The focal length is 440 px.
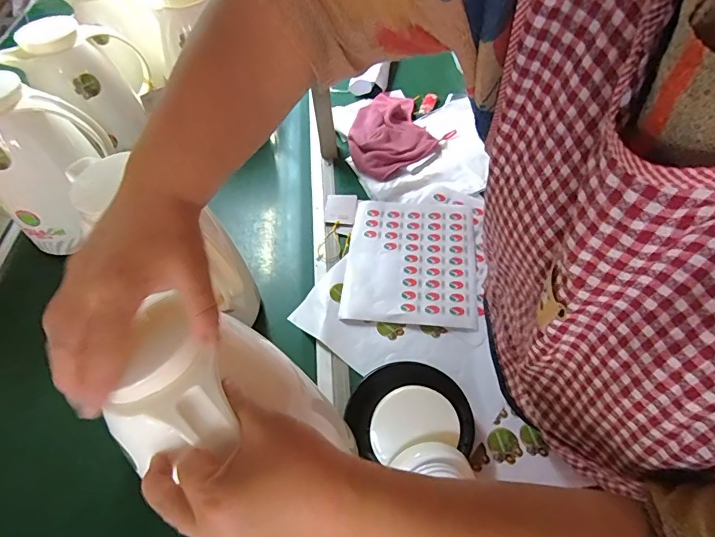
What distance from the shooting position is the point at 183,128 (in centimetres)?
30.1

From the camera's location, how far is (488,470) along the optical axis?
47.2 cm

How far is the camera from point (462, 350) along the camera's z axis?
562 mm

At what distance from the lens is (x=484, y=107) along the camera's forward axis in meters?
0.332

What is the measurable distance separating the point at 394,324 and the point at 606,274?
38.8 cm

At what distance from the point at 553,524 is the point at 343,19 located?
0.348 m

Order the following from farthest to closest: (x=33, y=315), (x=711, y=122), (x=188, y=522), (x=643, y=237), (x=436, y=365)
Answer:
(x=33, y=315)
(x=436, y=365)
(x=188, y=522)
(x=643, y=237)
(x=711, y=122)

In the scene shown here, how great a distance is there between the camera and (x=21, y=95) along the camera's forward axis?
581 mm

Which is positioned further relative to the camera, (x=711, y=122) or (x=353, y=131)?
(x=353, y=131)

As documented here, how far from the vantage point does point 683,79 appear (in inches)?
6.22

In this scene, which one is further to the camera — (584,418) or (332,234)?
(332,234)

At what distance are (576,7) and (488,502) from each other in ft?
0.892

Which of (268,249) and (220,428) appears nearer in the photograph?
(220,428)

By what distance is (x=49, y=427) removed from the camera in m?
0.603

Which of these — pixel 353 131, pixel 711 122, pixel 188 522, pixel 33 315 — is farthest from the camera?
pixel 353 131

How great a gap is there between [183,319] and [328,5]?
23.7 centimetres

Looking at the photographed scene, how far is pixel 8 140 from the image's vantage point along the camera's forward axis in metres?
0.668

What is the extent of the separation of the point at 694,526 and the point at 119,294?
1.106 feet

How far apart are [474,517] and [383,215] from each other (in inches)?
20.73

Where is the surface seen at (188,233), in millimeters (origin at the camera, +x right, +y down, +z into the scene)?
(-112, -23, 292)

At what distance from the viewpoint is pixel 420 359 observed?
0.556 meters

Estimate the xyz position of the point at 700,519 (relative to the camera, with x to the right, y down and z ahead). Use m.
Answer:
(0.171, 0.125, 0.218)

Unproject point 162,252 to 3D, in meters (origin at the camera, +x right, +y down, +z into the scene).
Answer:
(-0.125, -0.010, 0.280)
